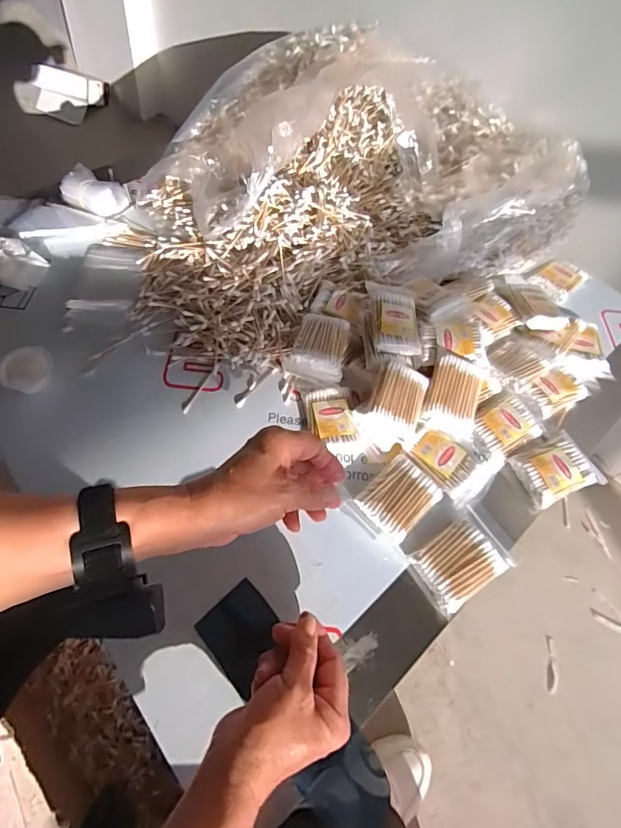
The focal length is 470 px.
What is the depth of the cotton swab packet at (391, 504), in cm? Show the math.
Edge pixels: (425, 472), (371, 530)
Physical span ≈ 8.0 cm
Span in the image = √((425 - 371)² + (530 - 472)²) = 79 px
Depth = focal length × physical span / span in the image = 470 × 8.0 / 79 = 47.6 cm
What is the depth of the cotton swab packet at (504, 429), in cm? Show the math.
Edge pixels: (475, 441), (530, 409)
Physical span ≈ 7.3 cm
Span in the image = √((530 - 475)² + (441 - 409)²) = 64 px
Depth = focal length × physical span / span in the image = 470 × 7.3 / 64 = 53.6 cm
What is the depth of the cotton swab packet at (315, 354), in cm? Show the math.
Edge pixels: (324, 314), (309, 382)
Physical span ≈ 8.2 cm
Span in the image = √((324 - 309)² + (382 - 314)²) = 70 px
Depth = focal length × physical span / span in the image = 470 × 8.2 / 70 = 55.1 cm
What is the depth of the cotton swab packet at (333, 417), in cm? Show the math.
Edge pixels: (324, 388), (335, 444)
Physical span ≈ 6.2 cm
Span in the image = √((335 - 324)² + (444 - 388)²) = 57 px
Depth = focal length × physical span / span in the image = 470 × 6.2 / 57 = 51.1 cm
